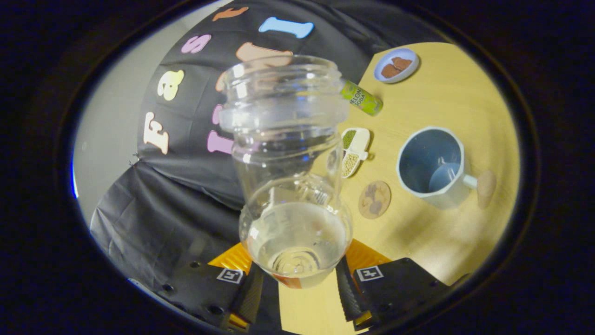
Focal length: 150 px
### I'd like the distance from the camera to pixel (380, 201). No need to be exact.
25 cm

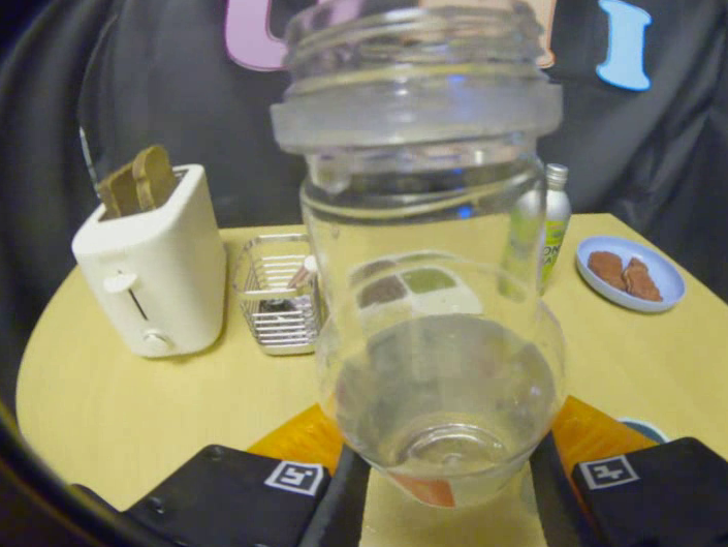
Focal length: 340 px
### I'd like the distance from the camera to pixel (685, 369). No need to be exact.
24 cm

